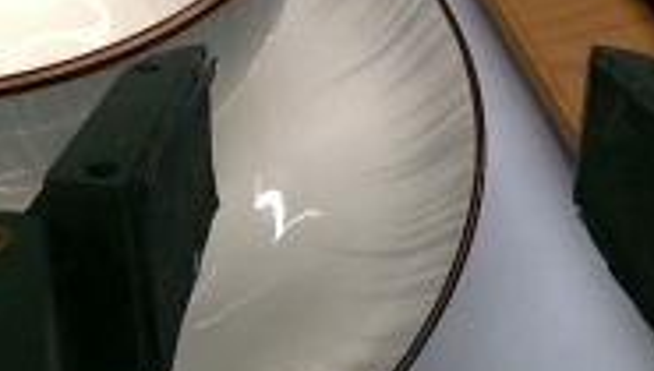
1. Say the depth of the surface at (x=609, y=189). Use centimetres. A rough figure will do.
10
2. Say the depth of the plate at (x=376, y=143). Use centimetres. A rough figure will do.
17
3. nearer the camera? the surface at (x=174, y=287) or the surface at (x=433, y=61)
surface at (x=174, y=287)
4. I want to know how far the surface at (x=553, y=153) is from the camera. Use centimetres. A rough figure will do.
19
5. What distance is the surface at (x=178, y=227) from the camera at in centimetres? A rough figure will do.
9
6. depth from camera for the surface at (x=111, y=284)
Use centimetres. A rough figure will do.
8
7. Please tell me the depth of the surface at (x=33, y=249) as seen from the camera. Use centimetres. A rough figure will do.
7
